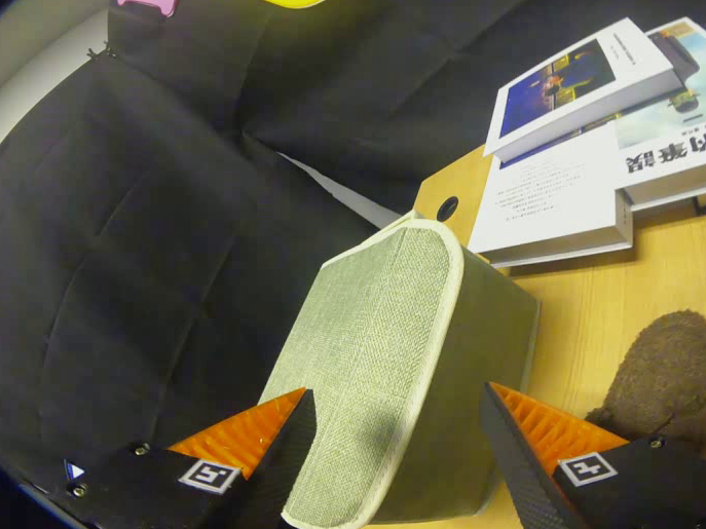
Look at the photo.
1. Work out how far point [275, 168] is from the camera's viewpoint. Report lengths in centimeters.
97.1
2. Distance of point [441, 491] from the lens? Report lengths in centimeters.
18.3
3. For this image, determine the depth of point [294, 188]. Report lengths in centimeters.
98.2
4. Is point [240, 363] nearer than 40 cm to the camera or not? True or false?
false
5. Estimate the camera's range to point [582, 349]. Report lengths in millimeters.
225
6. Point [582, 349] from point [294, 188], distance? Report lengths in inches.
35.8
